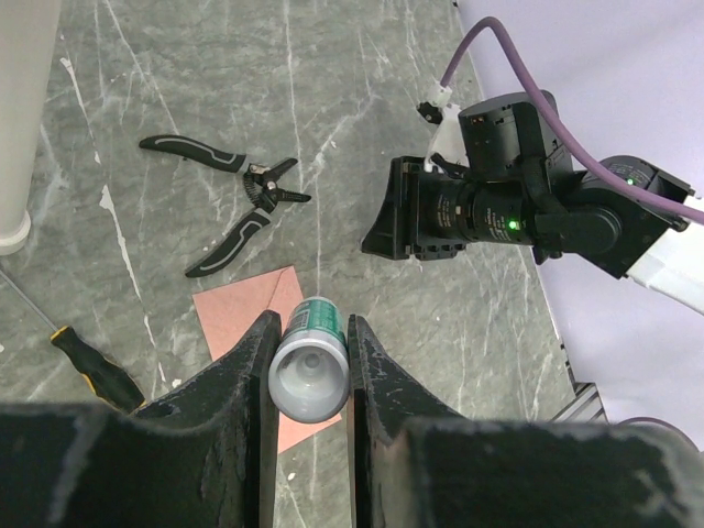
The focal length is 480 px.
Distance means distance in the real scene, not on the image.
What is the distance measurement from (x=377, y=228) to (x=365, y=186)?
0.081 metres

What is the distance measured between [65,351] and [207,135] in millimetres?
234

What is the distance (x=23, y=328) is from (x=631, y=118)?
2.514ft

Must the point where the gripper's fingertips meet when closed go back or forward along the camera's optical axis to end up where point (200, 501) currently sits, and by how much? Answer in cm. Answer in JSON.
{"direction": "back", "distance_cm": 9.2}

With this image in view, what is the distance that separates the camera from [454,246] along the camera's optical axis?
490 millimetres

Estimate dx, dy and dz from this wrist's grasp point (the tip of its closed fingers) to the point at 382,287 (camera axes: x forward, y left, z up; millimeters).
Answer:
(411, -45, -9)

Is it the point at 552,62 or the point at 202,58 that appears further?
the point at 552,62

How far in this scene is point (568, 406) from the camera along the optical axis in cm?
75.3

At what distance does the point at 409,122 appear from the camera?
2.137ft

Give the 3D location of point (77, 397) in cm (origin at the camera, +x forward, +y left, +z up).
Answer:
(35.0, 20.7, -10.1)

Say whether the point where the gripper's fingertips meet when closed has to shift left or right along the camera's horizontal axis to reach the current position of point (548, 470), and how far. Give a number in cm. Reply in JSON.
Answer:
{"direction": "right", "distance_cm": 2.3}

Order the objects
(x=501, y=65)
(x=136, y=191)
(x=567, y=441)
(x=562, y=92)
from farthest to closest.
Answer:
(x=501, y=65) > (x=562, y=92) > (x=136, y=191) > (x=567, y=441)

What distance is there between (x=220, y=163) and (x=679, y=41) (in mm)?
606

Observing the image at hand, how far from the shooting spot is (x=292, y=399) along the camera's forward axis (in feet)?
0.369

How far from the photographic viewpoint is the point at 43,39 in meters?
0.121

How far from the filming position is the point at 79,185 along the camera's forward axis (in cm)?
37.9

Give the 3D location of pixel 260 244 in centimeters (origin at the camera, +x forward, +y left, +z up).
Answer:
(47.2, 9.2, 1.9)

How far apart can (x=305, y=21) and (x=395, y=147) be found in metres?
0.188

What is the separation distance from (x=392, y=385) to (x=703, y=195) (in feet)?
2.382

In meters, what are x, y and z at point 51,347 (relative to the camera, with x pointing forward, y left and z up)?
(0.345, 0.225, -0.062)

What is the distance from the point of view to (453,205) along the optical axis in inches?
16.78

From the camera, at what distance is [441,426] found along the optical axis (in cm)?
3.8

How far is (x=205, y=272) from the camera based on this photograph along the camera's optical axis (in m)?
0.424

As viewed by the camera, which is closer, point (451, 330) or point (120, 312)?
point (120, 312)

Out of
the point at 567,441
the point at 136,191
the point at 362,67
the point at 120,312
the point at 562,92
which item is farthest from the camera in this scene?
the point at 562,92

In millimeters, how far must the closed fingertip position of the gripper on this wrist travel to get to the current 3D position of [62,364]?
292

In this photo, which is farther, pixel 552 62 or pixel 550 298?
pixel 550 298
